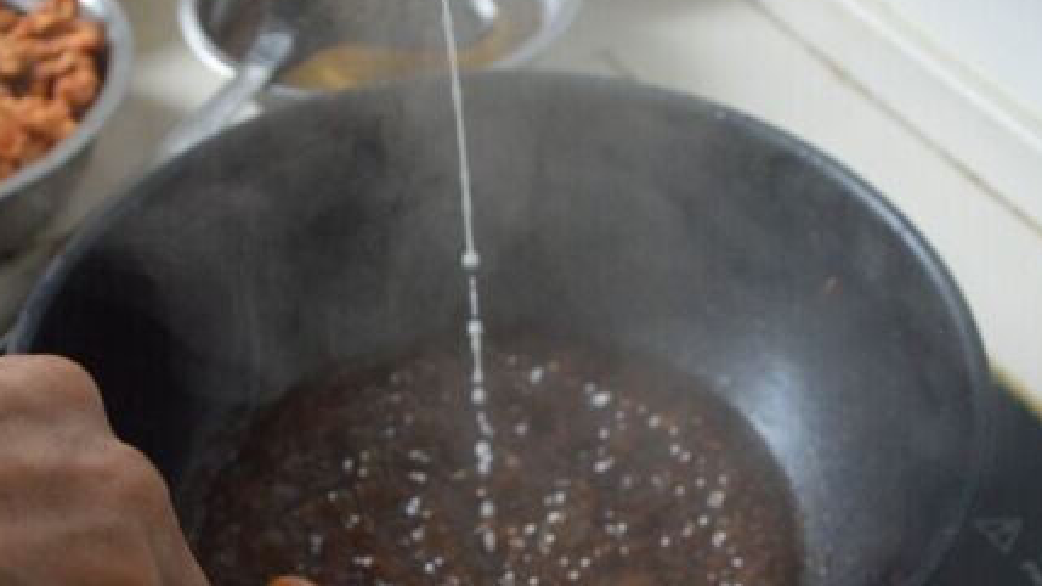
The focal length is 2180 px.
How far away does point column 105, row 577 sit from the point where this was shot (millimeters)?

509

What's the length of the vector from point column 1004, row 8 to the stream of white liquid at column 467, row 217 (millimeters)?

203

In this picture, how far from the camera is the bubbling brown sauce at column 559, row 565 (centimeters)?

69.6

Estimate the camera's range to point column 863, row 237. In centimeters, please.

69.3

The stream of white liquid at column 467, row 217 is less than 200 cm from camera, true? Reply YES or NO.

YES

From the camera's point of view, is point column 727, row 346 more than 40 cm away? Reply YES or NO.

YES

